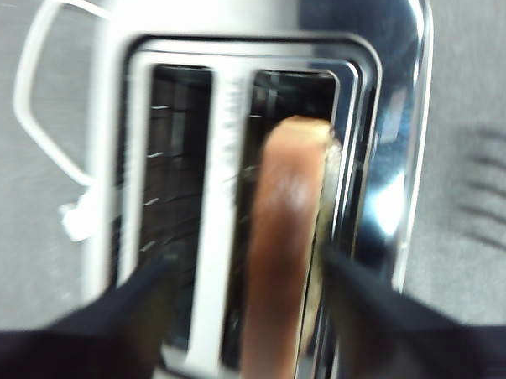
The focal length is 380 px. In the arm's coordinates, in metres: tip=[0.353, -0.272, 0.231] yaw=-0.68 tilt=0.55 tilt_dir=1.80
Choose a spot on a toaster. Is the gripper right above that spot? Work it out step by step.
Toaster: pixel (205, 60)
Spot straight below the gripper: (252, 254)
Offset right in the image ≈ -0.039 m
Offset up in the image ≈ 0.079 m
Image right, in the arm's axes = (cos(yaw), sin(yaw)) = (cos(-0.68), sin(-0.68)) = (0.778, -0.629)
Image up, in the arm's axes = (-sin(yaw), cos(yaw)) = (0.629, 0.778)
Move = offset right × image right + offset up × image up = -0.039 × (0.778, -0.629) + 0.079 × (0.629, 0.778) = (0.019, 0.086) m
Target = tip + move = (0.353, -0.272) + (0.019, 0.086) = (0.372, -0.186) m
Length of the move = √(0.019² + 0.086²) = 0.088 m
Lined up (within 0.02 m)? 0.088 ≥ 0.02, so no
